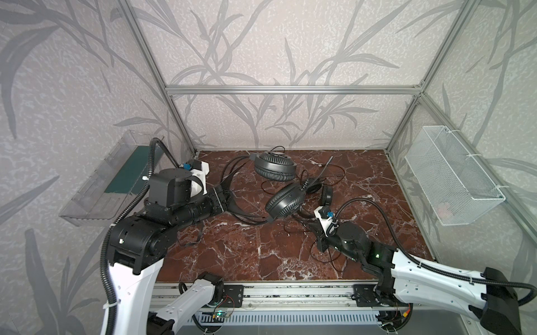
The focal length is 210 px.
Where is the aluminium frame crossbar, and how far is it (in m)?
(169, 90), 0.957 m
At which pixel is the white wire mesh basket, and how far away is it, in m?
(453, 196), 0.790 m
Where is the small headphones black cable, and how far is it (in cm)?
(320, 165), 116.0 cm
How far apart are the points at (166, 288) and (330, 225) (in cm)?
66.9
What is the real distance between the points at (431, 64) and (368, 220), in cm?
73.6
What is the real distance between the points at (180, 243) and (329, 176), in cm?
77.8
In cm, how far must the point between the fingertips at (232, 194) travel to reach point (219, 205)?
10.9
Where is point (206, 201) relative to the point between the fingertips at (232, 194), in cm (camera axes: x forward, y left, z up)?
-10.7, 3.1, -0.1
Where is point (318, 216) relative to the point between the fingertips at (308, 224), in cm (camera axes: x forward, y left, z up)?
-10.1, -2.1, 5.2
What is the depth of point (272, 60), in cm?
88.6
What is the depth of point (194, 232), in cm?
91.5
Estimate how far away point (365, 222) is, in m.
0.94
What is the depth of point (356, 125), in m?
1.16
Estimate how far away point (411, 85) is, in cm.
97.1
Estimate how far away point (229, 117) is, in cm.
110.2
